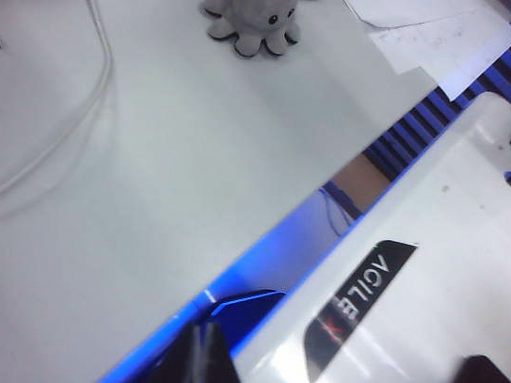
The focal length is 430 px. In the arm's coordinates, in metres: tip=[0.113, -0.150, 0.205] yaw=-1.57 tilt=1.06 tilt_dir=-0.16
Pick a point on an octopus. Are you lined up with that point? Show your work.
Octopus: pixel (253, 3)
Spot straight below the gripper: (136, 380)
Gap right in the image ≈ 0.054 m
Gap up in the image ≈ 0.293 m
Image right, in the arm's axes = (cos(yaw), sin(yaw)) = (cos(-1.57), sin(-1.57)) = (0.001, -1.000)
Image up, in the arm's axes = (-sin(yaw), cos(yaw)) = (1.000, 0.001)
Move = gap right × image right + gap up × image up = 0.054 × (0.001, -1.000) + 0.293 × (1.000, 0.001) = (0.293, -0.054) m
New position = tip + move = (0.113, -0.150) + (0.293, -0.054) = (0.406, -0.204) m
Length of the move = √(0.293² + (-0.054)²) = 0.298 m
Lined up (within 0.02 m)? 0.298 ≥ 0.02, so no
